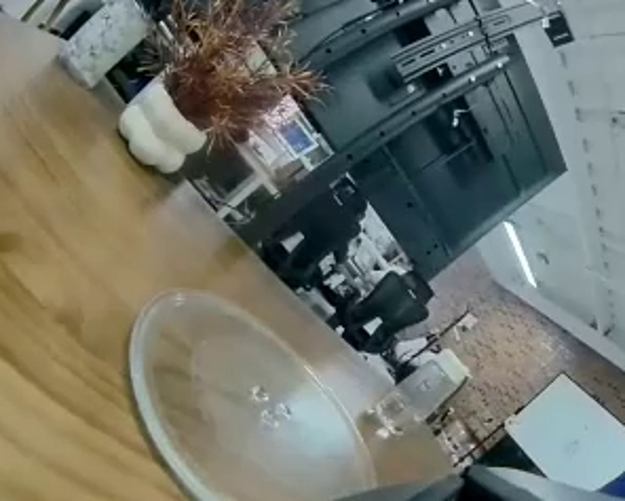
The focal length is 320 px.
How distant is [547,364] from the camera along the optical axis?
3120 millimetres

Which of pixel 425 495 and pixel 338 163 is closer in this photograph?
pixel 425 495

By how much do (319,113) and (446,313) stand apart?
4375mm

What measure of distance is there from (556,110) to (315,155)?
85.33 inches

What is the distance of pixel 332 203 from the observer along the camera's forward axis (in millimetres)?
2271

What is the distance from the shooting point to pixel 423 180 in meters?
0.87

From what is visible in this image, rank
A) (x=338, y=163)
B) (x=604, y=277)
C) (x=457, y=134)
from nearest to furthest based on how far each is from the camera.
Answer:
(x=338, y=163), (x=457, y=134), (x=604, y=277)

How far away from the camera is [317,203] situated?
2.30m

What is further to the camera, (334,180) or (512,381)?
(512,381)

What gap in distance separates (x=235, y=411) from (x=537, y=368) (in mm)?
4325

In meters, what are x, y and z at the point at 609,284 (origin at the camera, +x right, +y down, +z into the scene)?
(3.043, 0.226, 2.368)

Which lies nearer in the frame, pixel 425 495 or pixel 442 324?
pixel 425 495

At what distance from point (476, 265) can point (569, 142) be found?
2728 mm

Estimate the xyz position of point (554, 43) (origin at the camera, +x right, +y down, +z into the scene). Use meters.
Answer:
(0.689, -0.743, 0.790)

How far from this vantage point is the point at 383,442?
401 millimetres

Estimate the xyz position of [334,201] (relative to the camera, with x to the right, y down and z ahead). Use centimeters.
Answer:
(14.1, -33.0, 227.1)

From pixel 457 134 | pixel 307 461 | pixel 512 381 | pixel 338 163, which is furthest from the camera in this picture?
pixel 512 381

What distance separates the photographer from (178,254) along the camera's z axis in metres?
0.38

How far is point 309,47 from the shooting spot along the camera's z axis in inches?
27.72

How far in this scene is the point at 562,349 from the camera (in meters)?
3.11

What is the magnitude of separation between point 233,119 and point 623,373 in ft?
14.54

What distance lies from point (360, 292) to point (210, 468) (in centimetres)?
295.4

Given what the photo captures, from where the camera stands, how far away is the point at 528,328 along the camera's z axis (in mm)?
3653
